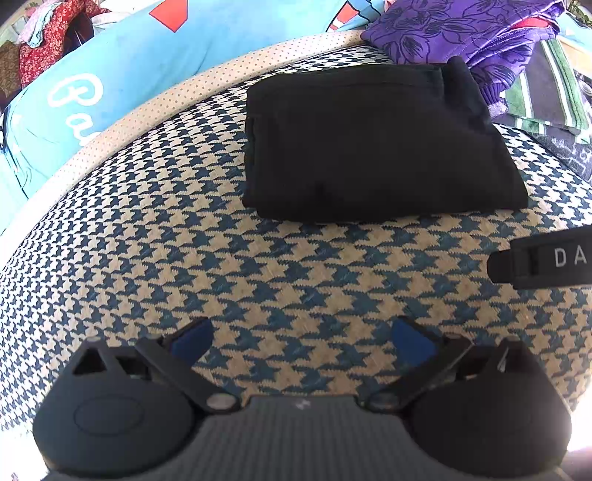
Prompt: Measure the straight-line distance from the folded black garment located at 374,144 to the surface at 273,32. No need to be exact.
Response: 0.31 meters.

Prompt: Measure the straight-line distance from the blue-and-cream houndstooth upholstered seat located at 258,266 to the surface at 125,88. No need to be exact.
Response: 0.32 meters.

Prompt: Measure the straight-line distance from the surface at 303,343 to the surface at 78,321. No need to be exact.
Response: 0.21 meters.

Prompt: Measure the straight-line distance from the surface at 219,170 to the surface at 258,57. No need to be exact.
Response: 0.22 meters.

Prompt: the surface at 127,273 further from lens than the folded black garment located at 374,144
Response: Yep.

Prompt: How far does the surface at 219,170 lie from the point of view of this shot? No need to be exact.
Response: 0.24 meters.

